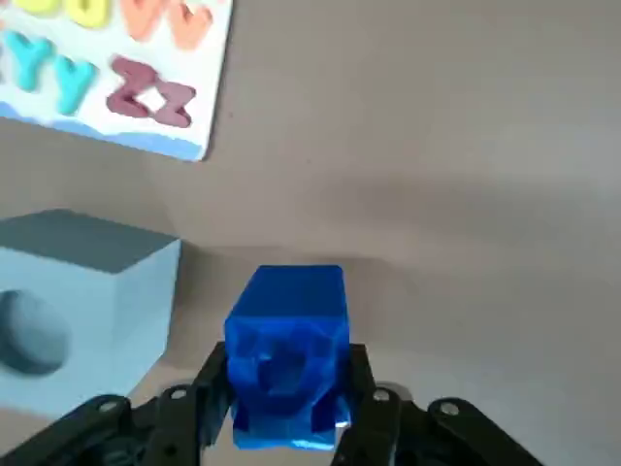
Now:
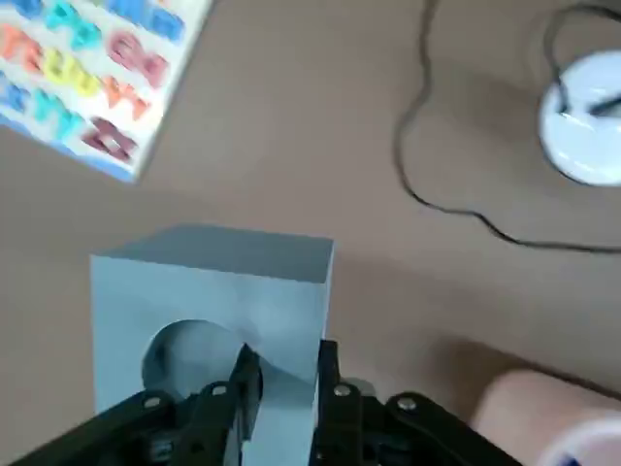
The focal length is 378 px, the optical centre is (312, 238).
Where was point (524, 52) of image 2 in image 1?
out of view
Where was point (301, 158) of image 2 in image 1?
[491, 53]
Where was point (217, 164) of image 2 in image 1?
[343, 97]
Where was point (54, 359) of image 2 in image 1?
hidden
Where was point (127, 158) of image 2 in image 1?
[188, 121]
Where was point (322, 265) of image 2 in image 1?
moved
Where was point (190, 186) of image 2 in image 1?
[302, 147]
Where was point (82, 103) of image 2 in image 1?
[91, 40]
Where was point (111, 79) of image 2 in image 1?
out of view
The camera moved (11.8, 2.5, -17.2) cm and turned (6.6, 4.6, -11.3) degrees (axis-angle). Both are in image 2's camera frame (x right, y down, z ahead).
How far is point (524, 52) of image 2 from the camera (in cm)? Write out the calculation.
Match in image 1: out of view, so can't triangulate
Depth ≈ 40.2 cm
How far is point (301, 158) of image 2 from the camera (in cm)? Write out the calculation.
Match in image 1: (491, 53)
Lens distortion: small
Corrected for the turn = (491, 53) rotated by (-6.6, -4.6, 11.3) degrees = (475, 142)
Disparity in x = 475 - 301 = 174 px
Pixels from centre = 475 - 312 = 163 px
Depth = (focal length · move right - pixels from centre · move ahead) / disparity = (378 · 11.8 - 163 · (-17.2)) / 174 = (4460.4 - (-2803.6)) / 174 = 7264 / 174 = 41.7 cm
